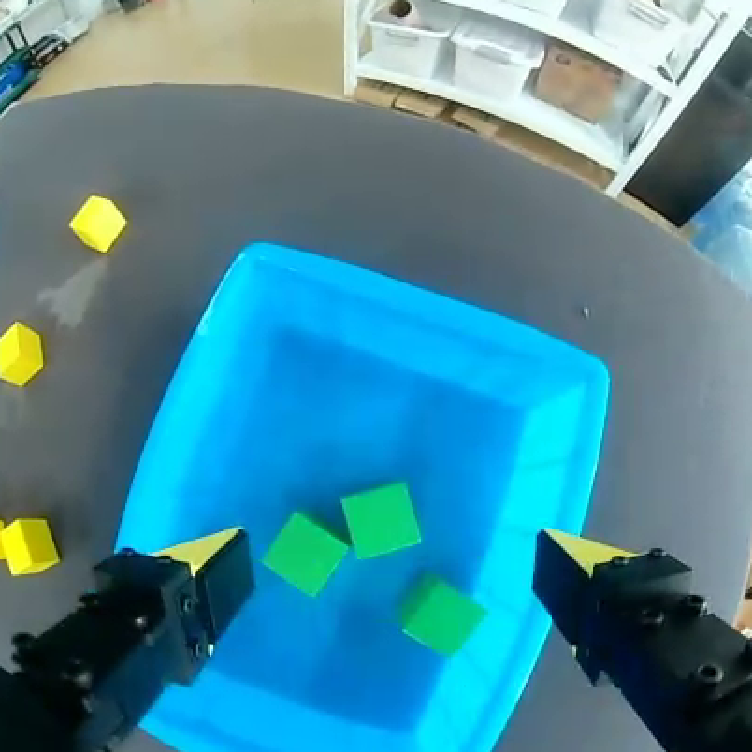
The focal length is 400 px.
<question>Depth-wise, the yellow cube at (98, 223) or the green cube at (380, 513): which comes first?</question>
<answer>the green cube</answer>
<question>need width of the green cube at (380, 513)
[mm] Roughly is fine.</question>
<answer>30 mm</answer>
